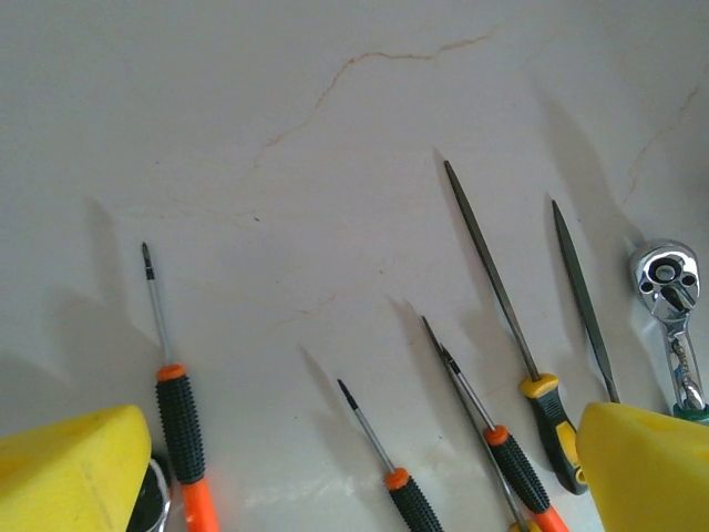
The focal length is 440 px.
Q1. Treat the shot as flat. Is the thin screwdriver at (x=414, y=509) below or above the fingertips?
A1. below

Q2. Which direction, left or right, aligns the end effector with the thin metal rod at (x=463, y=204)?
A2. right

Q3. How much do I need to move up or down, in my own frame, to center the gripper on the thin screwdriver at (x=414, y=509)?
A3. 11 centimeters down

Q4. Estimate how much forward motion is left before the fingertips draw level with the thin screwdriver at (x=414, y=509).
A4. 6 centimeters

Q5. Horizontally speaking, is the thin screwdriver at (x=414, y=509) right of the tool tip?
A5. yep

